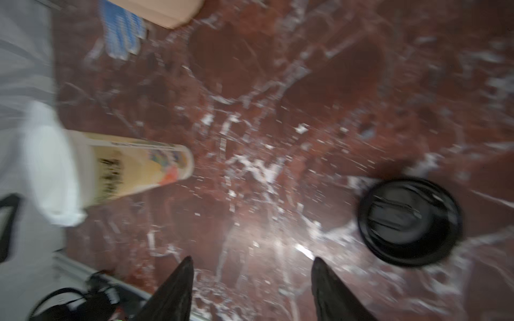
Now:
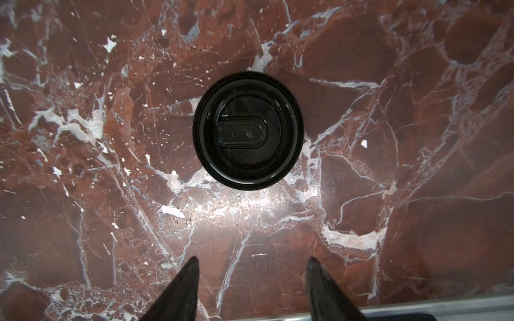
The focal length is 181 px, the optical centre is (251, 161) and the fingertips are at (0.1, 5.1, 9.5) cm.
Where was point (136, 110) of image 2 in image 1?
[303, 172]
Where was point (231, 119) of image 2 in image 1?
[386, 202]
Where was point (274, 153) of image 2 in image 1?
[415, 241]
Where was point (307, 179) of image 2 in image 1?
[450, 275]
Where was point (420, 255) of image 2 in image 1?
out of view
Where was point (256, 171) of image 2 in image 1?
[394, 249]
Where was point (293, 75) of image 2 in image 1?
[455, 183]
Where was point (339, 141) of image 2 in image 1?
[498, 253]
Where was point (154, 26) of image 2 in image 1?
[338, 125]
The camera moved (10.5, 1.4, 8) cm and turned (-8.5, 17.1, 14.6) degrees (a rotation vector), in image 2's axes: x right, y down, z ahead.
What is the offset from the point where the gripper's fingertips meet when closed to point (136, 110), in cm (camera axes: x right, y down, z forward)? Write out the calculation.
Match in image 1: (303, 172)
Lens distortion: small
Without the rotation = (303, 172) rotated by (8.5, -17.1, -14.6) degrees = (246, 139)
Disparity in x = 246 − 136 = 110 px
Pixels from centre = 246 − 251 = -5 px
Depth = (focal length × move right − pixels from centre × move ahead) ÷ disparity = (181 × 10.5 − (-5) × 8) ÷ 110 = (1900.5 − (-40)) ÷ 110 = 1940.5 ÷ 110 = 17.6 cm
Right of the camera ≈ -11.2 cm
Down from the camera ≈ -4.6 cm
From the fingertips = (right, down, depth) − fingertips = (-11.2, -4.6, 17.6) − (0.1, 5.1, 9.5) = (-11.3, -9.7, 8.1) cm
Between the fingers? no
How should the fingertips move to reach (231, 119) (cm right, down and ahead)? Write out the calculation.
Match in image 1: (386, 202)
Lens distortion: small
Without the rotation = (386, 202) rotated by (8.5, -17.1, -14.6) degrees = (317, 147)
Disparity in x = 317 − 231 = 86 px
Pixels from centre = 317 − 251 = 66 px
Depth = (focal length × move right − pixels from centre × move ahead) ÷ disparity = (181 × 10.5 − 66 × 8) ÷ 86 = (1900.5 − 528) ÷ 86 = 1372.5 ÷ 86 = 16.0 cm
Right of the camera ≈ -1.7 cm
Down from the camera ≈ -3.5 cm
From the fingertips = (right, down, depth) − fingertips = (-1.7, -3.5, 16.0) − (0.1, 5.1, 9.5) = (-1.8, -8.6, 6.5) cm
Between the fingers? no
